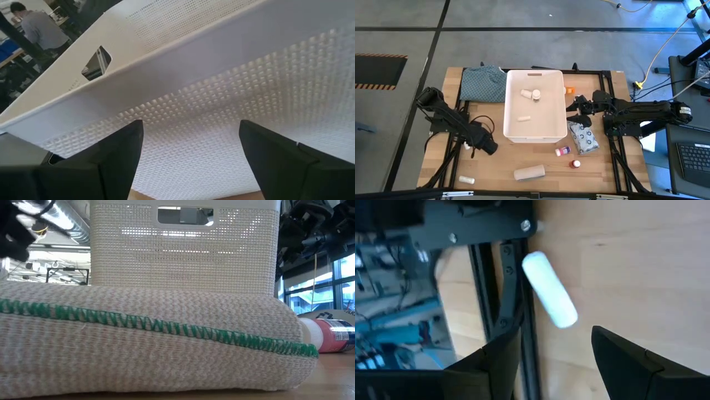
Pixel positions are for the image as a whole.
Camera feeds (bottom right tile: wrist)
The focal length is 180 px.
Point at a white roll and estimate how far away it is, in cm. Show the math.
Pixel: (548, 297)
Endpoints: (528, 254), (570, 325)
Size in the image = √((570 - 528)² + (325 - 254)²) = 82 px
True size ≈ 8.2 cm
Distance = focal length · true size / size in the image = 180 · 8.2 / 82 = 18.0 cm
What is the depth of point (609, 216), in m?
0.148
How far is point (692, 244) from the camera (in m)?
0.129
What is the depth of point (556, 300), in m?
0.178
